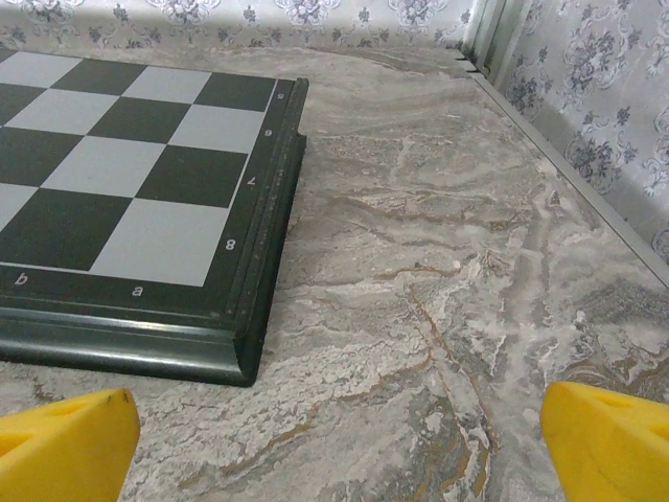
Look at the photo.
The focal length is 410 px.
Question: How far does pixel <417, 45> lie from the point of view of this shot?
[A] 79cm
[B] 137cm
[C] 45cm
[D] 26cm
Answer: C

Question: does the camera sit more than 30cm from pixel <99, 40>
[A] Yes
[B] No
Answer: A

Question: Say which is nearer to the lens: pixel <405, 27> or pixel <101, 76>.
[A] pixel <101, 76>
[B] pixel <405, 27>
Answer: A

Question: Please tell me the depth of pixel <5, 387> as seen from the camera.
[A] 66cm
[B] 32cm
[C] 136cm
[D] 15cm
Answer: D

